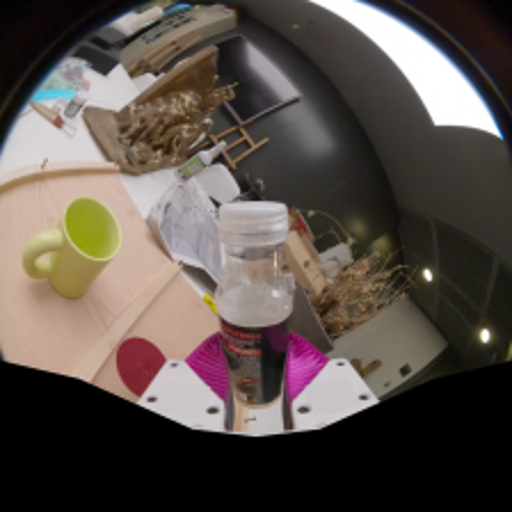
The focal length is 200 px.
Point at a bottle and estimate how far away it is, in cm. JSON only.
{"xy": [252, 293], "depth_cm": 9.9}
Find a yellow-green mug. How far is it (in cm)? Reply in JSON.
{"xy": [88, 236], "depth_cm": 17.5}
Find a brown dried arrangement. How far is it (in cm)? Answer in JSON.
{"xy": [364, 289], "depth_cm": 57.5}
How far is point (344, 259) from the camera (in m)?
2.204
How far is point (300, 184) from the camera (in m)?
2.278
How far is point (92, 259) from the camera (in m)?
0.127
